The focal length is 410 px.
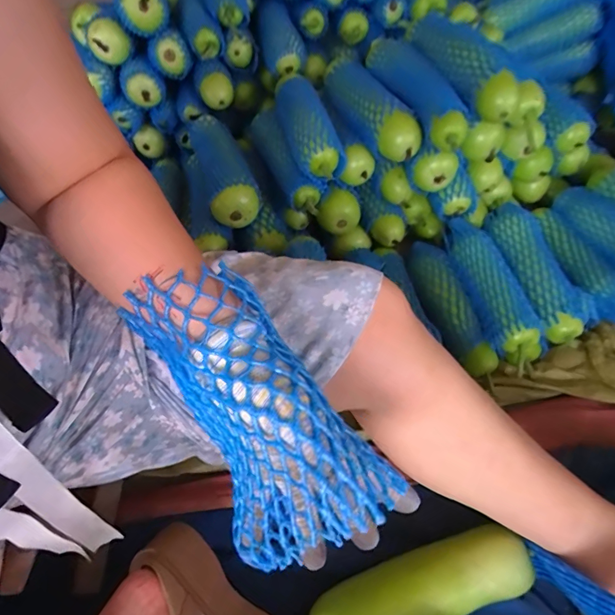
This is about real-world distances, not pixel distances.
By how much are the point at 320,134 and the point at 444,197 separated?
9.12 inches

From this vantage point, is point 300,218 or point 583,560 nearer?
point 583,560

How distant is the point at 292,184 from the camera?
2.111ft

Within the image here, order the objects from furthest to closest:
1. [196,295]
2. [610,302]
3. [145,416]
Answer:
[610,302]
[145,416]
[196,295]

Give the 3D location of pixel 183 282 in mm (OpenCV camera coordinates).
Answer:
(-84, -17, 278)

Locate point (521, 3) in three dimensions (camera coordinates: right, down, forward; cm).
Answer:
(46.9, -66.5, 89.4)

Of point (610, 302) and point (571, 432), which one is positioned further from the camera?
point (610, 302)

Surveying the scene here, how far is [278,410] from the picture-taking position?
23.7 centimetres

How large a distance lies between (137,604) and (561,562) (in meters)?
0.412

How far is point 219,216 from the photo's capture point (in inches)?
25.46

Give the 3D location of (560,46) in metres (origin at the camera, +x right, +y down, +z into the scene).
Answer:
(0.620, -0.640, 1.002)

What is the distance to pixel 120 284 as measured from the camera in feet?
0.940

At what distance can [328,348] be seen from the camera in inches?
13.27

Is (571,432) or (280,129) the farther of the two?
(280,129)

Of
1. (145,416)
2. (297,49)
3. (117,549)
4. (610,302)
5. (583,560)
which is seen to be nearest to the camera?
(145,416)

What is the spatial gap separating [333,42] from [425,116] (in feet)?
1.085

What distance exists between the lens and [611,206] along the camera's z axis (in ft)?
2.279

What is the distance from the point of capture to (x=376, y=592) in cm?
41.6

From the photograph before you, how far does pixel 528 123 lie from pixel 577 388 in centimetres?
40.2

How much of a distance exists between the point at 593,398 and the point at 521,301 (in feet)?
0.559

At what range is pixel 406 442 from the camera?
0.378m

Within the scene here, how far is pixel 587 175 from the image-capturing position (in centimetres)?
74.7

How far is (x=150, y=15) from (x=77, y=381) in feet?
2.078
